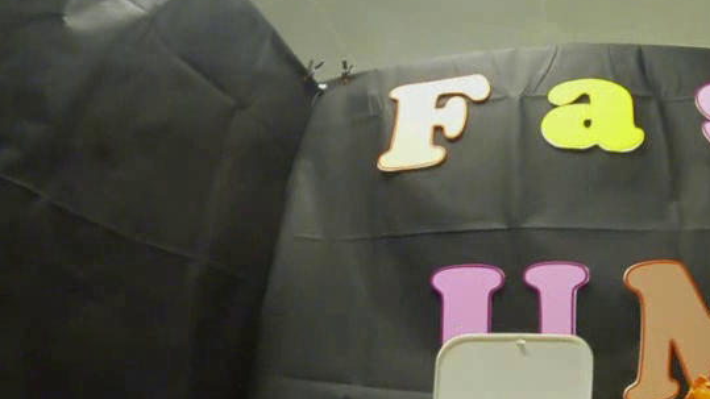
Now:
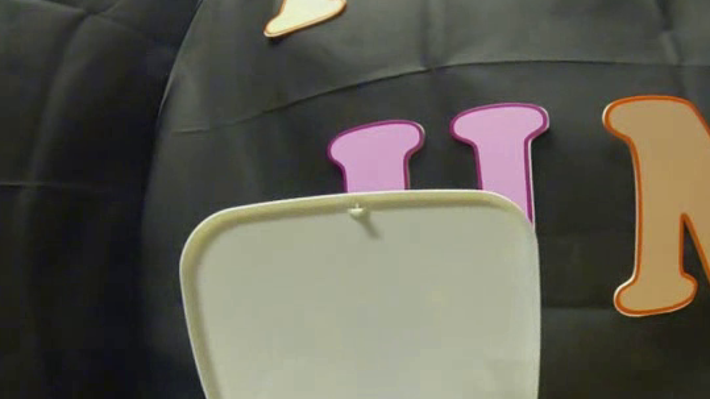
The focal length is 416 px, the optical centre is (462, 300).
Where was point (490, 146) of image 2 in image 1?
[549, 292]
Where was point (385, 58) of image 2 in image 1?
[477, 212]
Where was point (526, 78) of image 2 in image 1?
[575, 241]
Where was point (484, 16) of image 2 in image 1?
[549, 184]
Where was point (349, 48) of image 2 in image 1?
[449, 196]
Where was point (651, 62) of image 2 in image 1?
[660, 229]
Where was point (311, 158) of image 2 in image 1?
[416, 284]
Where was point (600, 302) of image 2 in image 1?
[613, 397]
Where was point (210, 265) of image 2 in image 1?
[442, 370]
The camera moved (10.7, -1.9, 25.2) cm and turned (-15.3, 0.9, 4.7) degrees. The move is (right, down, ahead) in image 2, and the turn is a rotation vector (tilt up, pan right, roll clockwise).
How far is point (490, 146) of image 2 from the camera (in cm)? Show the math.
Match in image 1: (549, 292)
Lens distortion: too large to triangulate
Depth by eye ≈ 50.4 cm
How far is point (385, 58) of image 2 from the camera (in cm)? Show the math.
Match in image 1: (477, 212)
Lens distortion: too large to triangulate
Depth by eye ≈ 51.6 cm
